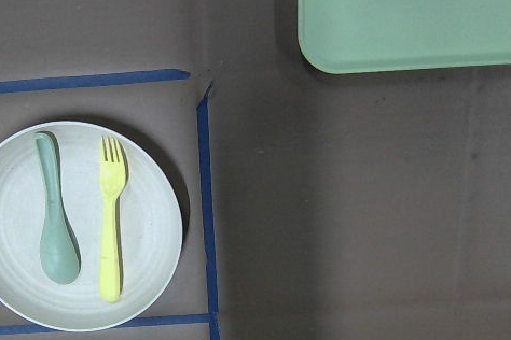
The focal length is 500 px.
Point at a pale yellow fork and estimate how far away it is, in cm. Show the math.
Pixel: (111, 232)
Opposite edges: (113, 137), (113, 302)
Size in pixels = 302 - 137 = 165 px
Actual size ~ 16.2 cm
Depth = focal length * actual size / size in pixels = 500 * 16.2 / 165 = 49.1 cm
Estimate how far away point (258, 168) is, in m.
0.465
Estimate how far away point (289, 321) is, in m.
0.504
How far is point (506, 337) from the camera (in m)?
0.506
